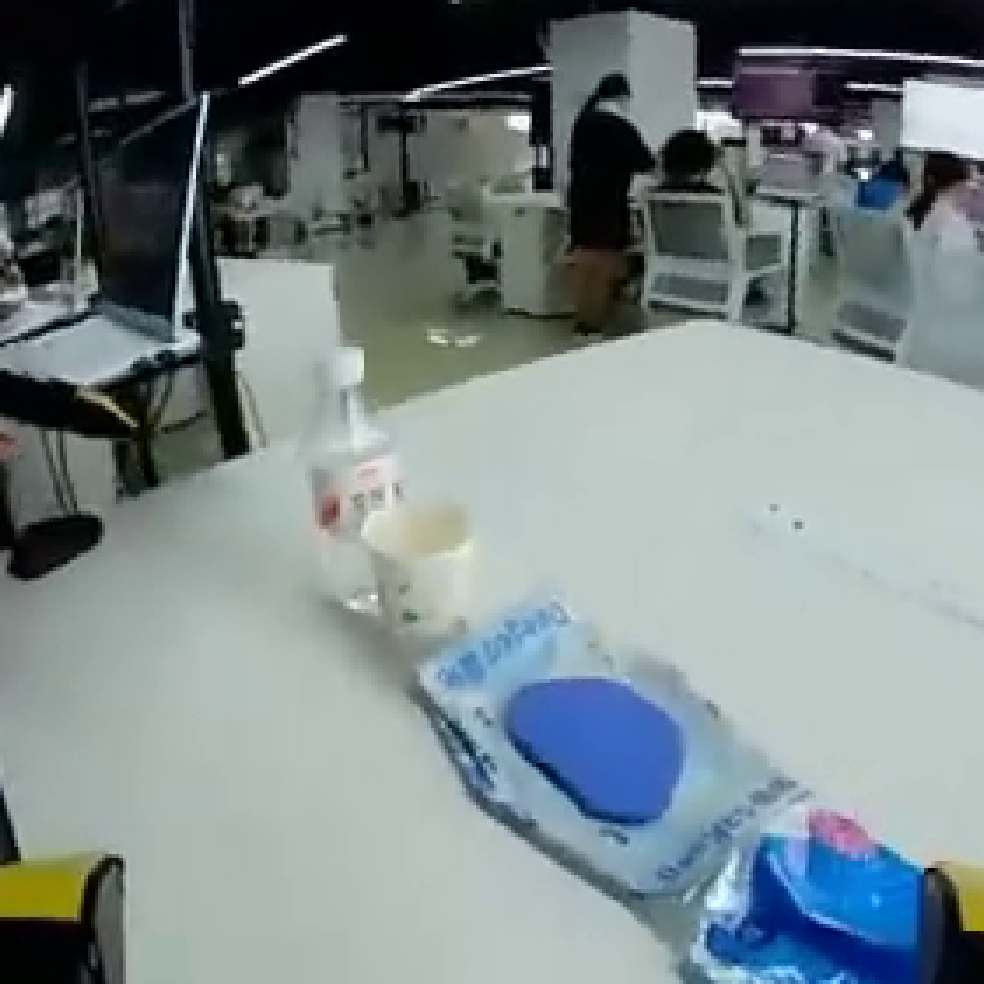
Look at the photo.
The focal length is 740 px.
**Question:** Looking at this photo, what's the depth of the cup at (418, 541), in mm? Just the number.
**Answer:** 456

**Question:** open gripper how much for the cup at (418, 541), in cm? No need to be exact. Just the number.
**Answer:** 6

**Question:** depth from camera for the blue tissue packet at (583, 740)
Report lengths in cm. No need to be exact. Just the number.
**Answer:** 38

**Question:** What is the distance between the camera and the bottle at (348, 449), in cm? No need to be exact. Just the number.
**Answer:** 45

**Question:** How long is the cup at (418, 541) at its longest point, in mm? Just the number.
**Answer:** 88

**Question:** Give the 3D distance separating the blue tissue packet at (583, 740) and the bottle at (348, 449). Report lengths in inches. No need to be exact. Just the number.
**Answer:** 9

